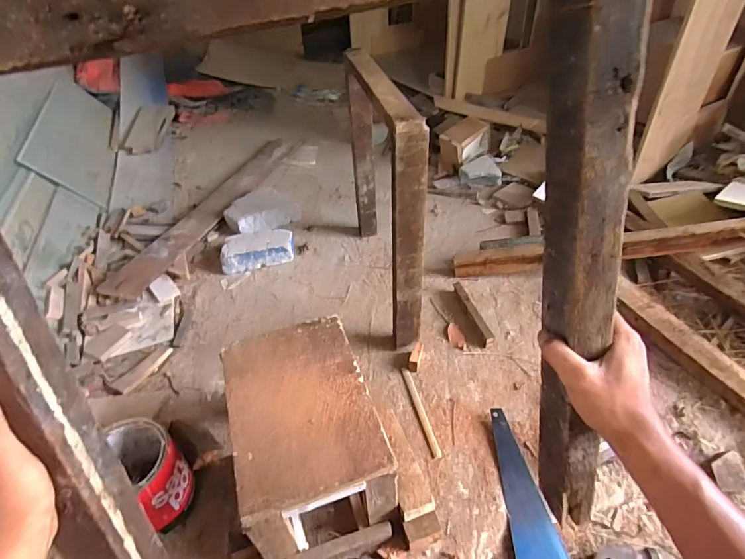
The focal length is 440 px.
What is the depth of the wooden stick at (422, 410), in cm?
93.7
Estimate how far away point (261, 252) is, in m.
1.292
